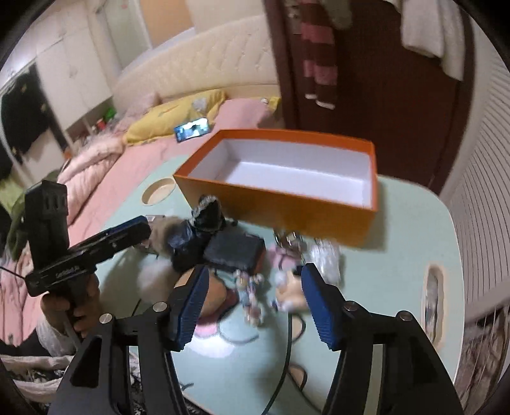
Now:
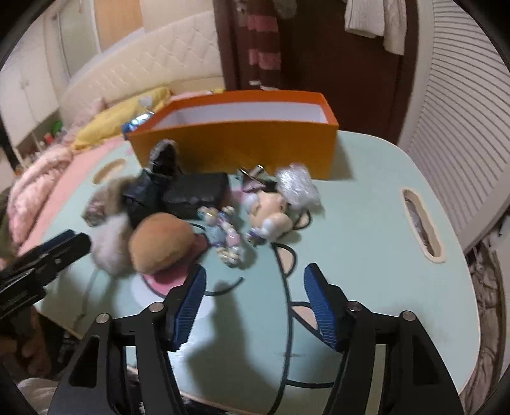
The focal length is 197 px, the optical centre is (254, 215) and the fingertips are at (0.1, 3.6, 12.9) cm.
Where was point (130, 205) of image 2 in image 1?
[174, 255]
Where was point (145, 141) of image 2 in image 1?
[190, 184]
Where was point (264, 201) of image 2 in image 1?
[290, 283]
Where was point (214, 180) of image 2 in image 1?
[251, 245]
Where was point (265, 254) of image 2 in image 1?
[282, 321]
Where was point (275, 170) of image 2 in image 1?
[309, 241]
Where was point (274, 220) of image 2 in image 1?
[294, 303]
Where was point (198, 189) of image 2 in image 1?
[235, 255]
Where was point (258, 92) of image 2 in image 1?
[308, 133]
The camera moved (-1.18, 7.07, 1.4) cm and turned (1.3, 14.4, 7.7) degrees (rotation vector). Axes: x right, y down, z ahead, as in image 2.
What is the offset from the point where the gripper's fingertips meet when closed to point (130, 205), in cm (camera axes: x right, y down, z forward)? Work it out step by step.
In image 1: (174, 255)
Lens distortion: too large to triangulate
Estimated depth ≈ 15.8 cm
Right of the camera ≈ -11.7 cm
Down from the camera ≈ -1.0 cm
From the fingertips = (right, down, depth) − fingertips = (-11.7, -1.0, 15.8) − (0.1, 3.6, 12.9) = (-11.8, -4.6, 2.9) cm
Between the fingers? no
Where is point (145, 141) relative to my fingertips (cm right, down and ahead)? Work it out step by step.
In image 1: (190, 184)
Lens distortion: too large to triangulate
Estimated depth ≈ 19.7 cm
Right of the camera ≈ -13.1 cm
Down from the camera ≈ -8.8 cm
From the fingertips = (right, down, depth) − fingertips = (-13.1, -8.8, 19.7) − (0.1, 3.6, 12.9) = (-13.2, -12.4, 6.8) cm
Between the fingers? no
